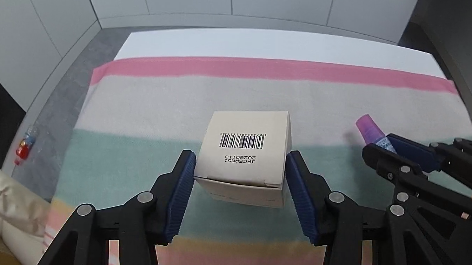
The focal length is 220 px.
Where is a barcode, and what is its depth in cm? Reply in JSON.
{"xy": [229, 140], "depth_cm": 12.2}
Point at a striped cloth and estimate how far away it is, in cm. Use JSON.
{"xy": [245, 262], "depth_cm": 12.7}
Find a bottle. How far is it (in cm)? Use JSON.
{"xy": [372, 134], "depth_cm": 15.1}
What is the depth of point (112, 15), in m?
1.077
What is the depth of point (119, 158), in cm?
17.7
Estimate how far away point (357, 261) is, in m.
0.042
